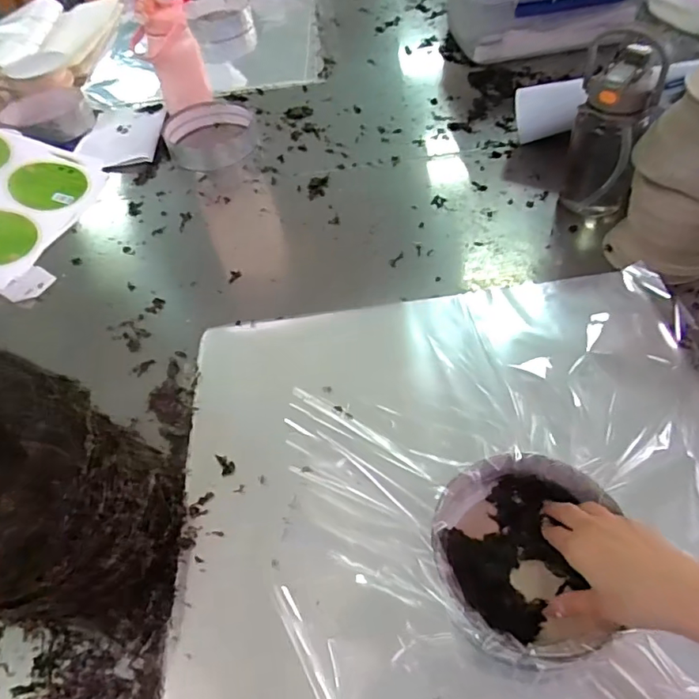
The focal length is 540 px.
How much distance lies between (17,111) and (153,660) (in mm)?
1091

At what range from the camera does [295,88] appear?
120.6cm

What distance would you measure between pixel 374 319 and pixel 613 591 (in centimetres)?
43.1

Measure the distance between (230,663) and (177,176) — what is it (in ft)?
2.753

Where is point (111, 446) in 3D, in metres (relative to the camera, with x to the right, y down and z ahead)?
(-0.235, 0.095, 0.532)

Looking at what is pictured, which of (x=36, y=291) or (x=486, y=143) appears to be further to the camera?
(x=486, y=143)

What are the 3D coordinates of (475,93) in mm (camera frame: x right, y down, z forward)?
(261, -530, 1120)

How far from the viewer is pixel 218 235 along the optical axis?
897 millimetres

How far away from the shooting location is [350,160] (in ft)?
3.309

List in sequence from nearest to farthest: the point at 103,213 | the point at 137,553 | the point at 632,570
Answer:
1. the point at 632,570
2. the point at 137,553
3. the point at 103,213

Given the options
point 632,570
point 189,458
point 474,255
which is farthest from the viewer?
point 474,255

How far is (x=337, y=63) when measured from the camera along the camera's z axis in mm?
1271

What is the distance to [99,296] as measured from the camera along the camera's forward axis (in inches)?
32.47

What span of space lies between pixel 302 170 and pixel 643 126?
555 millimetres

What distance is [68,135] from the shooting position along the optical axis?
1108mm

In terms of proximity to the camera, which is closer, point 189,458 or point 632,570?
point 632,570

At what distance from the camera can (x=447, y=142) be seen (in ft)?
3.347

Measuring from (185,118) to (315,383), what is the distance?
0.738 meters

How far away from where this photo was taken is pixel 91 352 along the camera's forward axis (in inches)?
29.74

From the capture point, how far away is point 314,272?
0.827 meters

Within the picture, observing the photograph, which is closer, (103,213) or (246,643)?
(246,643)

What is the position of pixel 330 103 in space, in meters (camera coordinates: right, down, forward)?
(-0.041, -0.523, 1.151)

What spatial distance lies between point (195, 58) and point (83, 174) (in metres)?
0.326
